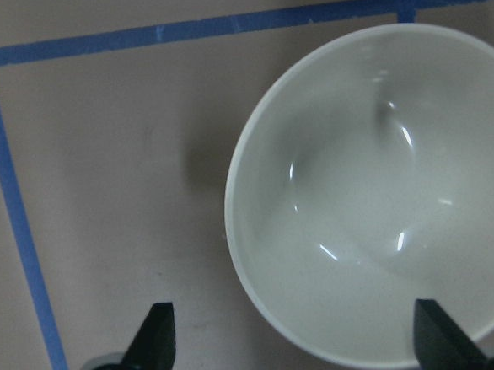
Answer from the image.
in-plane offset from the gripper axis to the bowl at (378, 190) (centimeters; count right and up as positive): (5, 4)
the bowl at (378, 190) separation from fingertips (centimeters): 8
